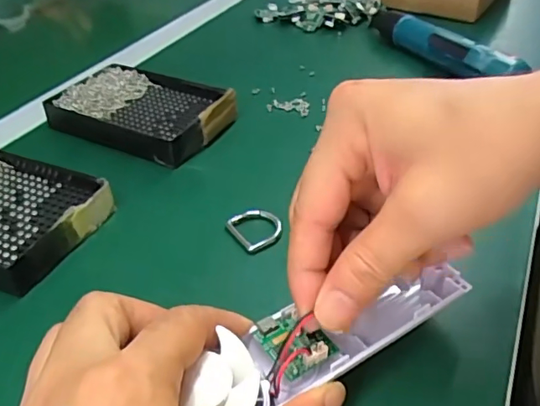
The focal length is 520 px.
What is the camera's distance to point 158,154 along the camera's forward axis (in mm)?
390

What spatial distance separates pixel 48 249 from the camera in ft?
0.999

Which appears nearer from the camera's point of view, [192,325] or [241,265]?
[192,325]

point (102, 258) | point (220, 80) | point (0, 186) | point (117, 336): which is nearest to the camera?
point (117, 336)

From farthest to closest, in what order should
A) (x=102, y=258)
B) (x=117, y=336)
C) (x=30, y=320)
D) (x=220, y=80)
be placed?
(x=220, y=80)
(x=102, y=258)
(x=30, y=320)
(x=117, y=336)

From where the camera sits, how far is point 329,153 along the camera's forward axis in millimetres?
205

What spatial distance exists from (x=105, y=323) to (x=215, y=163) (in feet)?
0.699

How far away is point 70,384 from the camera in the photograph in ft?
0.546

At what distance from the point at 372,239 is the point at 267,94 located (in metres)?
0.308

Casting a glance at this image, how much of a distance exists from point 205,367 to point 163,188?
0.195 meters

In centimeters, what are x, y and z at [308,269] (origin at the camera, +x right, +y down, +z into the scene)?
(1.6, 2.8, 21.6)

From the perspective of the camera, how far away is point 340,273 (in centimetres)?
21.2

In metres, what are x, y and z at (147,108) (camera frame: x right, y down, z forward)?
(-0.103, -0.080, 0.439)

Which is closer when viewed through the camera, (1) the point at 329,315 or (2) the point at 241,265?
(1) the point at 329,315

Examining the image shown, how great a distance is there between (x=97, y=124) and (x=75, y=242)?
12.6cm

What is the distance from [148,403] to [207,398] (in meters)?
0.041

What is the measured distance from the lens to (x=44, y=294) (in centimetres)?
29.6

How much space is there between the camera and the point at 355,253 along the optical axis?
208 mm

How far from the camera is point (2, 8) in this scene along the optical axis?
34.87 inches

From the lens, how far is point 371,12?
608mm

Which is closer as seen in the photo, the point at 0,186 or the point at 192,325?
the point at 192,325

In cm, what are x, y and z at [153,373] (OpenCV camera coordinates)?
(-3.7, 5.5, 16.7)

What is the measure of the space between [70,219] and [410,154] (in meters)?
0.214
